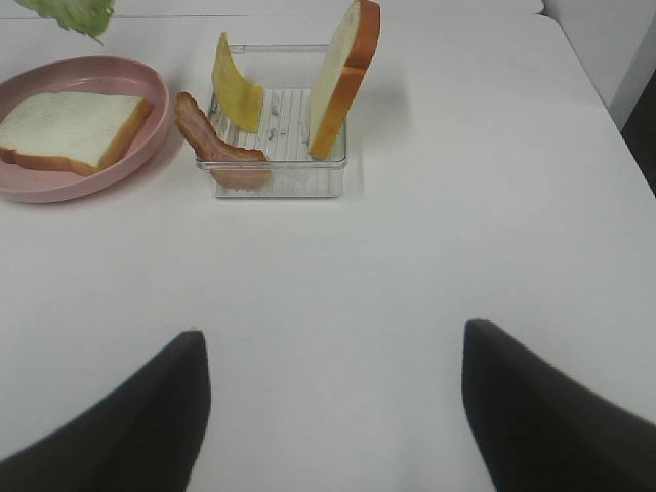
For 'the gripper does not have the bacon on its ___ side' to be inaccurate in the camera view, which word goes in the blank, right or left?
left
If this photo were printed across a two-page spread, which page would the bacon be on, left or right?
left
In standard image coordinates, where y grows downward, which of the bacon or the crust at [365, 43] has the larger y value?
the bacon
